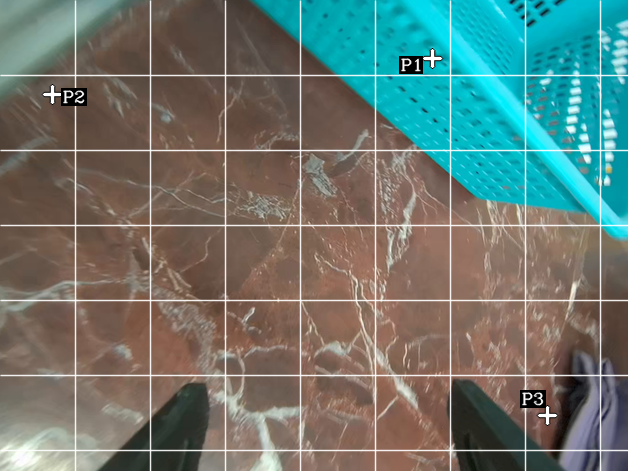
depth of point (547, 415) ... 32.1 centimetres.
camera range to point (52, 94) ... 16.0 centimetres.
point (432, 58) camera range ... 15.2 centimetres.
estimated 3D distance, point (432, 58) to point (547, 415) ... 36.4 centimetres.
